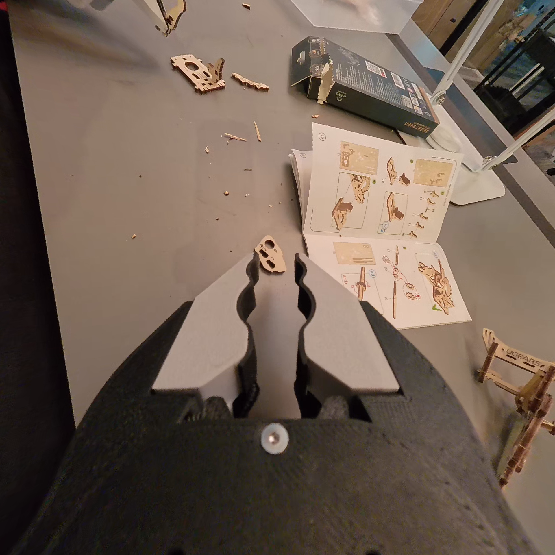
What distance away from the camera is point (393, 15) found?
0.44 m

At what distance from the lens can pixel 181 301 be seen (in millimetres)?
148

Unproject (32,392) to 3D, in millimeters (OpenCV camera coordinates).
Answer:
(-117, 55, 112)

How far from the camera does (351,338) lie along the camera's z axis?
7.8 centimetres

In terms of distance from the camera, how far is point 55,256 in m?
0.14

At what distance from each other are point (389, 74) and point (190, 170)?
328mm

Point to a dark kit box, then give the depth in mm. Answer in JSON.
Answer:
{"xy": [360, 84], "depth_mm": 284}

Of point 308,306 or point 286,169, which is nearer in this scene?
point 308,306

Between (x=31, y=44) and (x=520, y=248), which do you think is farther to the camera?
(x=520, y=248)

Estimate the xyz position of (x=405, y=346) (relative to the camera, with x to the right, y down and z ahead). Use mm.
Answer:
(42, 22, 75)

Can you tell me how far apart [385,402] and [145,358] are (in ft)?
0.23

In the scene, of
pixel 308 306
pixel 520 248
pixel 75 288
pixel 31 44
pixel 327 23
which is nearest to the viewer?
pixel 308 306

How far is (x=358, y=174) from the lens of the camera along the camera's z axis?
0.20 metres

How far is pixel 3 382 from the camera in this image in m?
0.11

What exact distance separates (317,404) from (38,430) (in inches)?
5.60

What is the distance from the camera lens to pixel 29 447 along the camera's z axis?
10.3 cm

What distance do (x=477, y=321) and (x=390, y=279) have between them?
105 millimetres

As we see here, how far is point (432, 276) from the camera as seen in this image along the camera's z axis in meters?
0.23

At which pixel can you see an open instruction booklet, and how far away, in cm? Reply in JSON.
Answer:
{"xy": [375, 225], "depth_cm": 22.3}
